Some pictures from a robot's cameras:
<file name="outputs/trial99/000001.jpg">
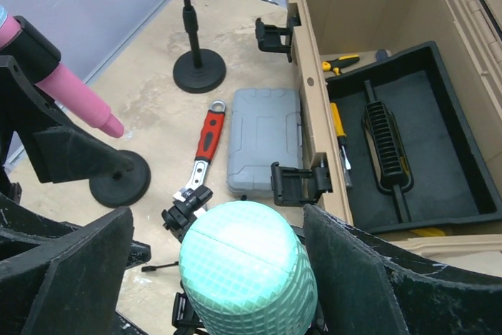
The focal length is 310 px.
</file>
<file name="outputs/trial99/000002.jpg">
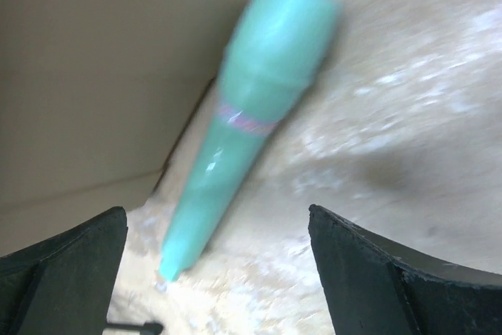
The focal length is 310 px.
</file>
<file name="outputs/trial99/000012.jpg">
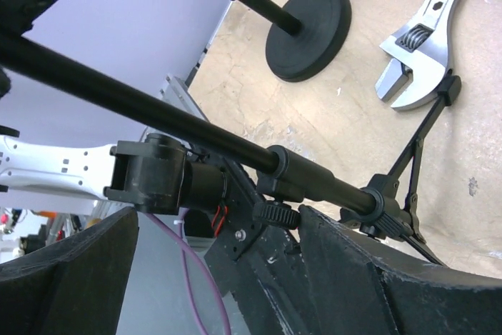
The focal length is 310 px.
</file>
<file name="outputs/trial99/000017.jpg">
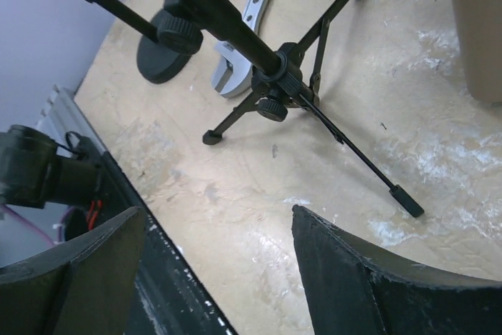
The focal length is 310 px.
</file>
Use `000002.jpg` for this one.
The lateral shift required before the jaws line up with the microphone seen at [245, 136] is 1.7 centimeters right.
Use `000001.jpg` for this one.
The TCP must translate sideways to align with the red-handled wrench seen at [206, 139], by 1.9 centimeters left.
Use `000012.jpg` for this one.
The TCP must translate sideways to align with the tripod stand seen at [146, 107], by 2.1 centimeters left.
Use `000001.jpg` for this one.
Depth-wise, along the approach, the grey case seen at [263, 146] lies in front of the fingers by 30.1 centimeters.
